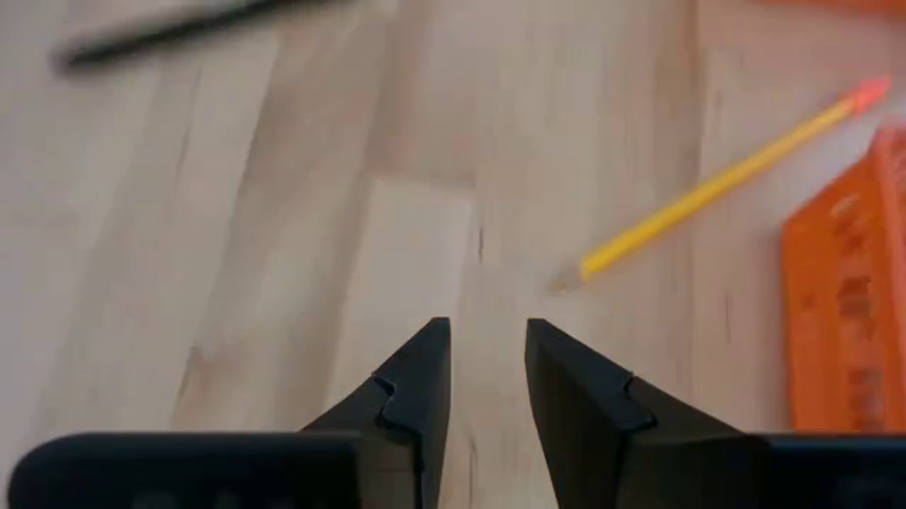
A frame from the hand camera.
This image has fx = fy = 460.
Input: Would you say my fingertips are to the right of the black pen at column 171, row 33? (Y/N)
Output: Y
Input: Moving right, would the yellow pencil at column 722, row 180 be retreating from the gripper? (Y/N)
Output: Y
Input: Answer down or up: on screen, which way is the black pen at column 171, row 33 from the yellow pencil at column 722, row 180?
Output: up
